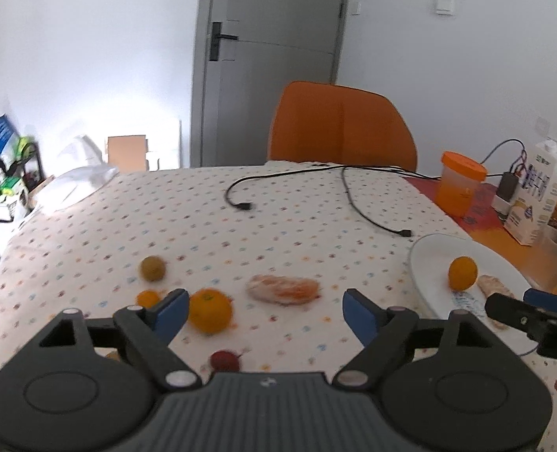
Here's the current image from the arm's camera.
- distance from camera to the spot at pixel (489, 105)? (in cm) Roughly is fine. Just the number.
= 77
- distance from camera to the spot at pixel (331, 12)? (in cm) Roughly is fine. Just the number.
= 145
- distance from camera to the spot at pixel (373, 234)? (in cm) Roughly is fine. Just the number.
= 41
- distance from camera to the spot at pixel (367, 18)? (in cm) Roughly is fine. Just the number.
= 129
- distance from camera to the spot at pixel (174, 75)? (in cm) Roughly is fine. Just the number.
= 142
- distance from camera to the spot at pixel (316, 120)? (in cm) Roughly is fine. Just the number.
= 77
